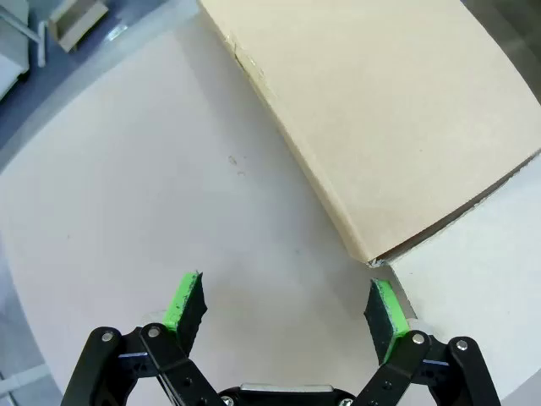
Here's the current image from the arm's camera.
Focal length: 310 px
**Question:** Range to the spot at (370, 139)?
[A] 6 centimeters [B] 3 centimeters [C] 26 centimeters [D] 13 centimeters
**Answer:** D

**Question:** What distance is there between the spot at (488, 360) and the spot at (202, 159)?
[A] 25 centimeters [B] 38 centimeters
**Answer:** A

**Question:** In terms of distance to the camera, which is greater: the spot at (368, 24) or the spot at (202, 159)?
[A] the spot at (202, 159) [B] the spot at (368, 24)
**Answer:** A

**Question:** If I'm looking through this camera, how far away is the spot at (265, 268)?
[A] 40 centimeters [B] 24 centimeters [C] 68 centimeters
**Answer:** B

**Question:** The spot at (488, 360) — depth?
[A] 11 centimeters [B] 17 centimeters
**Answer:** A

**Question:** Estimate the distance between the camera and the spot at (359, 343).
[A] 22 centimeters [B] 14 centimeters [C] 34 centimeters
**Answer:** A

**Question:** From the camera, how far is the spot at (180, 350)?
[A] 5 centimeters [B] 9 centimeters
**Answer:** B

